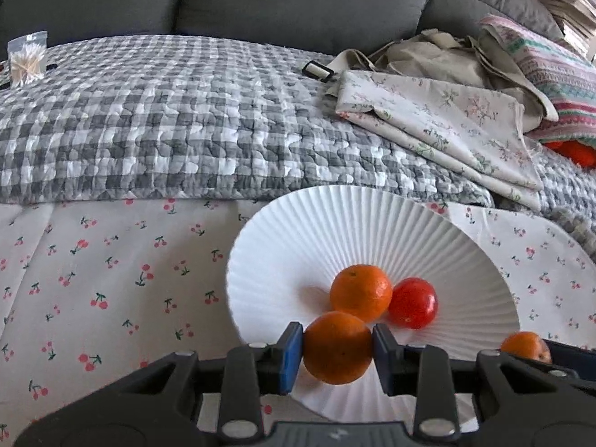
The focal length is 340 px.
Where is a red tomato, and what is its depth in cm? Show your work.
Position in the image: (413, 303)
Opposite edges: (407, 327), (421, 278)
Size in the image = √((421 − 407)² + (327 − 278)²) = 51 px
Real size ≈ 3.6 cm
Depth = focal length × real size ÷ size in the image = 340 × 3.6 ÷ 51 = 24.0 cm
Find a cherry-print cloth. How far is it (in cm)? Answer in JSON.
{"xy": [93, 291], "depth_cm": 19.8}
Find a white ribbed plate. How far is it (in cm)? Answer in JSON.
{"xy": [286, 258], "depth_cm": 23.8}
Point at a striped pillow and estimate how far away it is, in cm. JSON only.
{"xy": [594, 117], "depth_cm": 46.4}
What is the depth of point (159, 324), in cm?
19.8
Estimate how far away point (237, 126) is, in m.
0.305
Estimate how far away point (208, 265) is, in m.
0.242
